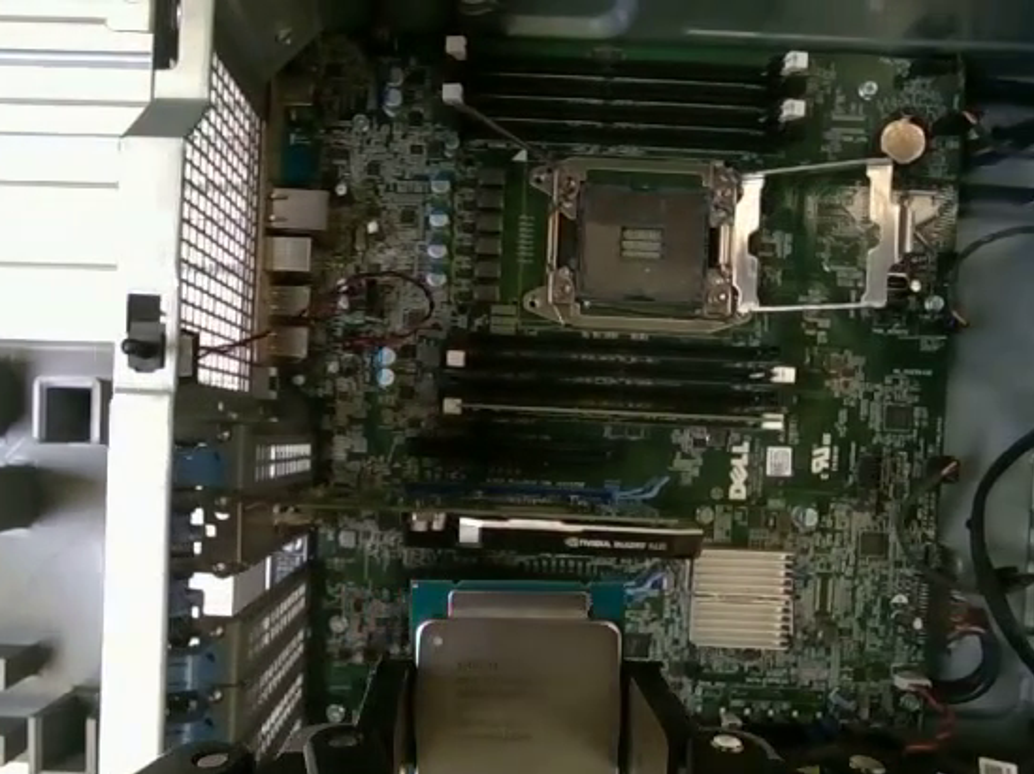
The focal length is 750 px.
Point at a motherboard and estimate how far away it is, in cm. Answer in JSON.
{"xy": [631, 319], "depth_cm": 33.6}
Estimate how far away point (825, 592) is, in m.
0.341
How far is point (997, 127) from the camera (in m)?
0.347
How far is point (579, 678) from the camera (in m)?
0.156
